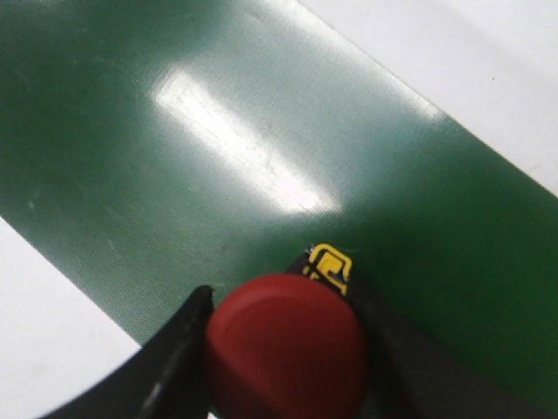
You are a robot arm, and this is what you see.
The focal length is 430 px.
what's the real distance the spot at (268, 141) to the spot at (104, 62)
~3.2 inches

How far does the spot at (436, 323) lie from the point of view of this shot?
~6.5 inches

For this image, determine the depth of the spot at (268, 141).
~7.0 inches

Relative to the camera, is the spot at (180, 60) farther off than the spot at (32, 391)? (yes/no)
no

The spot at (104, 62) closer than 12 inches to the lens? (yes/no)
yes

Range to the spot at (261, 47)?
~7.1 inches

